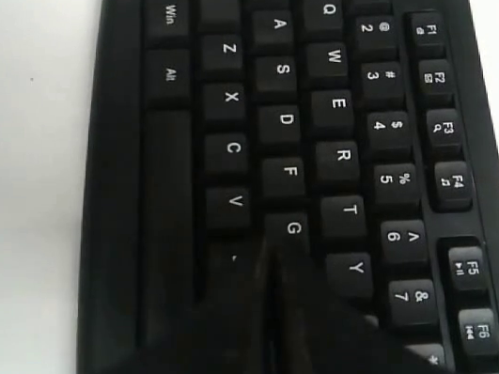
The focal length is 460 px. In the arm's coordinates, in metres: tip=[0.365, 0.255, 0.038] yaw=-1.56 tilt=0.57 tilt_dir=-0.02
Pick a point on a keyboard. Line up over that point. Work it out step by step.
Keyboard: pixel (282, 98)
Spot straight below the gripper: (268, 288)
Offset right in the image ≈ 0.005 m
Offset up in the image ≈ 0.065 m
Image right, in the arm's axes = (cos(yaw), sin(yaw)) = (cos(-1.56), sin(-1.56)) = (0.011, -1.000)
Image up, in the arm's axes = (-sin(yaw), cos(yaw)) = (1.000, 0.011)
Move = offset right × image right + offset up × image up = 0.005 × (0.011, -1.000) + 0.065 × (1.000, 0.011) = (0.065, -0.004) m
Target = tip + move = (0.365, 0.255) + (0.065, -0.004) = (0.430, 0.251) m
Length of the move = √(0.065² + (-0.004)²) = 0.065 m
Already lined up (within 0.02 m)? 0.065 ≥ 0.02, so no
